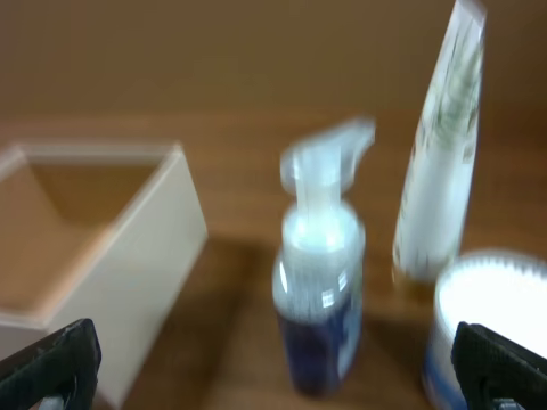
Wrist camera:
> Along the approach direction, how far must the gripper still advance to reach the bottle at pixel 318,267? Reply in plain English.
The fingertips would draw even with the bottle at pixel 318,267 after a forward move of 0.081 metres.
> Is the gripper lined up with the bottle at pixel 318,267 to within 0.02 metres? (Y/N)
N.
> What forward advance puts the fingertips level with the round white-lidded jar? Reply in plain English.
Counting only the direction the gripper points, the round white-lidded jar is ahead of the jaw tips by 0.098 metres.
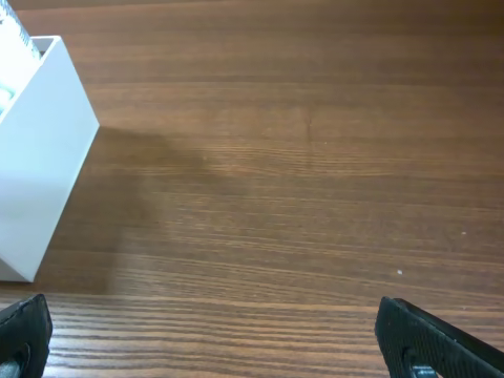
> Along the approach direction, how far must the gripper still advance to reach the bottle at pixel 7,51? Reply in plain English.
The fingertips would draw even with the bottle at pixel 7,51 after a forward move of 0.190 metres.
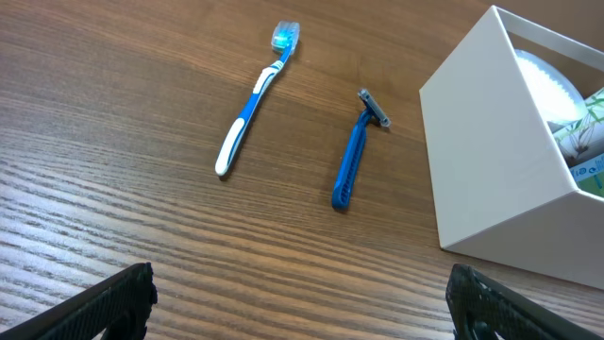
> Along the approach direction, how far must the gripper still advance to reach the blue razor at pixel 346,174? Reply in plain English.
The fingertips would draw even with the blue razor at pixel 346,174 after a forward move of 0.139 metres.
